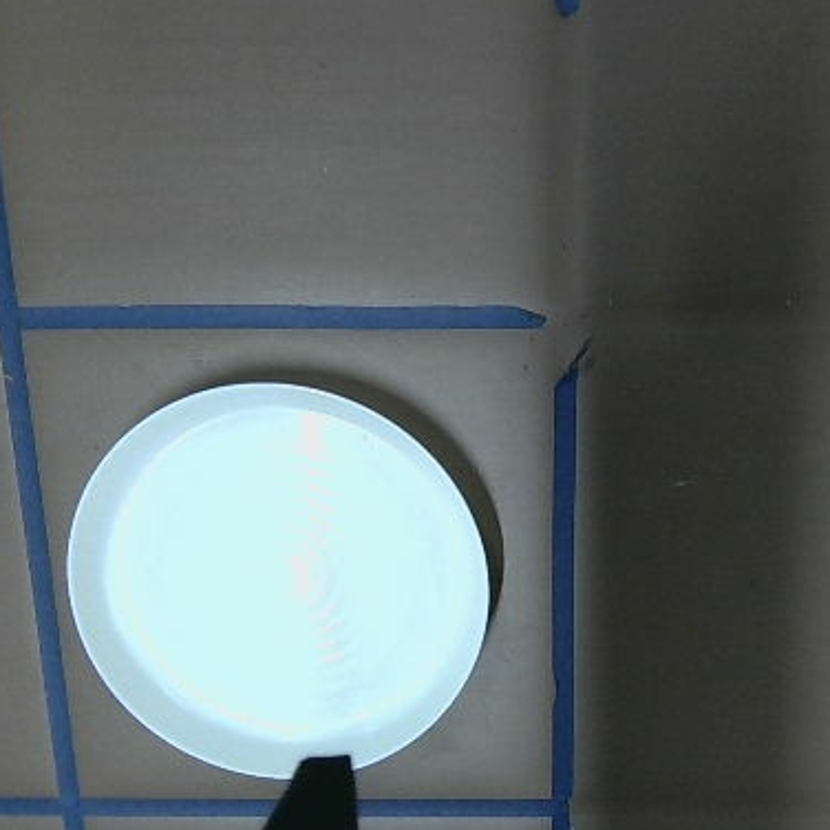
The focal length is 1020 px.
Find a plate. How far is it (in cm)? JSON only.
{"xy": [279, 566], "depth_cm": 45.8}
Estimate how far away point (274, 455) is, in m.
0.444
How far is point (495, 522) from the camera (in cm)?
45.5
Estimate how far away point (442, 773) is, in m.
0.487
